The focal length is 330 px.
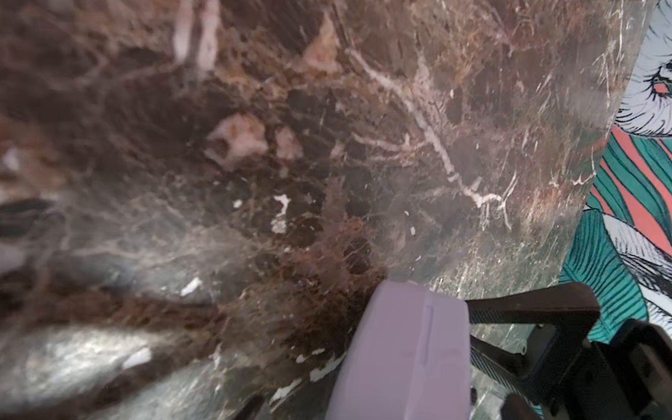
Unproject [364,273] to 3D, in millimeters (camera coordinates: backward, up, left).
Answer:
(-150, -27, -14)

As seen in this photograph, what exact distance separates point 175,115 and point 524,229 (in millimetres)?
315

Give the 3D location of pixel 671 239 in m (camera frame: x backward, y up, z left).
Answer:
(-0.485, -0.046, -0.562)

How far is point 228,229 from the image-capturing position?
10.0 centimetres

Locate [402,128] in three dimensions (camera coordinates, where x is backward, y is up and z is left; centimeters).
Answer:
(-13.9, 3.2, -2.9)

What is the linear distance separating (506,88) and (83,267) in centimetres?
21.0

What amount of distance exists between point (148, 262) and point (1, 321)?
2.6 cm

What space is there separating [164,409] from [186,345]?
0.019 meters

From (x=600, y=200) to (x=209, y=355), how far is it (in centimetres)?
69.9

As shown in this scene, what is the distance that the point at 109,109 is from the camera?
76 millimetres

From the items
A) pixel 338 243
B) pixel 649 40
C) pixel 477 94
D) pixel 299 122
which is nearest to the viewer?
pixel 299 122

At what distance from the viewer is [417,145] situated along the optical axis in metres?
0.149

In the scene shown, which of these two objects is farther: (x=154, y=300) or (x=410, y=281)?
(x=410, y=281)

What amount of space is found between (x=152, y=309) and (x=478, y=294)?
0.797ft

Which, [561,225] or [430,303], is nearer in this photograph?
[430,303]

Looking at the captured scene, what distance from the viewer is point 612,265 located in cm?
54.0

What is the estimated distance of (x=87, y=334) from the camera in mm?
85

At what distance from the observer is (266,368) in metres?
0.125

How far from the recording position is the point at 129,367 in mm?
93

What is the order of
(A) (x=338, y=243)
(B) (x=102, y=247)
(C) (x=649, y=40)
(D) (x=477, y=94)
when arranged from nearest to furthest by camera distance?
(B) (x=102, y=247) → (A) (x=338, y=243) → (D) (x=477, y=94) → (C) (x=649, y=40)

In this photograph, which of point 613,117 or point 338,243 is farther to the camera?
point 613,117

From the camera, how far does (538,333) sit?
6.33 inches

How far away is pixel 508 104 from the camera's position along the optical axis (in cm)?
20.2
